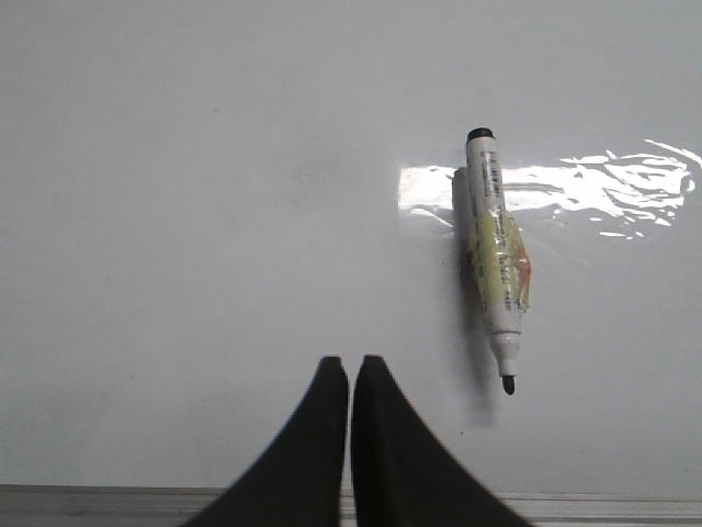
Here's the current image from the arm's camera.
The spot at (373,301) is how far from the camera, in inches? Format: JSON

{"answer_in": 10.5}

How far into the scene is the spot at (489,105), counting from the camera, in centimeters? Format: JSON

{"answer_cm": 30.8}

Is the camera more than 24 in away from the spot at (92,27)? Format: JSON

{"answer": false}

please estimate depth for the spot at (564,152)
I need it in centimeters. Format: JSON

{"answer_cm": 29.8}

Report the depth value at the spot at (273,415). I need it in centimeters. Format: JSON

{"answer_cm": 24.7}

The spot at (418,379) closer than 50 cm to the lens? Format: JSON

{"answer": true}

